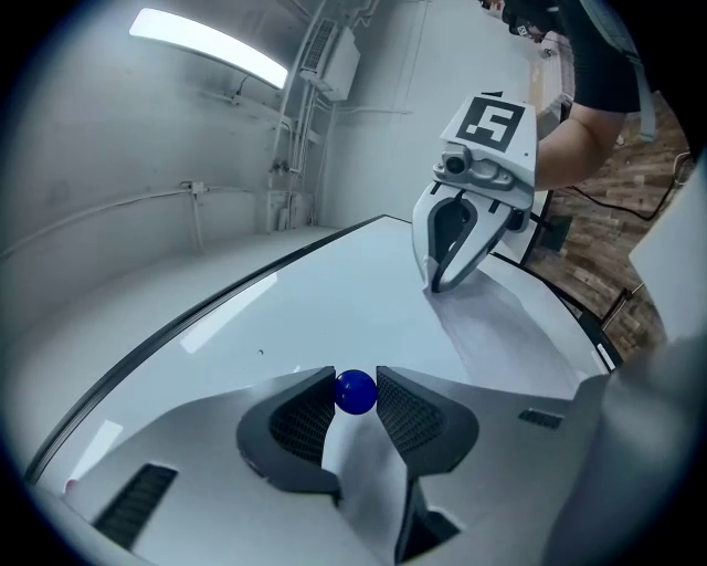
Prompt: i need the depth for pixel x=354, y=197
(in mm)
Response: Around 2194 mm.

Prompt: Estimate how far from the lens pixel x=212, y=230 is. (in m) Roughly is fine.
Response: Pixel x=212, y=230 sits about 1.16 m away.

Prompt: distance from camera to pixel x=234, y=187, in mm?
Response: Roughly 1170 mm.

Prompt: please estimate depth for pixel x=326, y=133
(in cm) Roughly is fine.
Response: Depth: 188 cm.

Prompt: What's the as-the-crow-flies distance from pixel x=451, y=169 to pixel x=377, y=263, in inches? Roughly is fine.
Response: Roughly 7 in.

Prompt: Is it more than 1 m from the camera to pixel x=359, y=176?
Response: yes

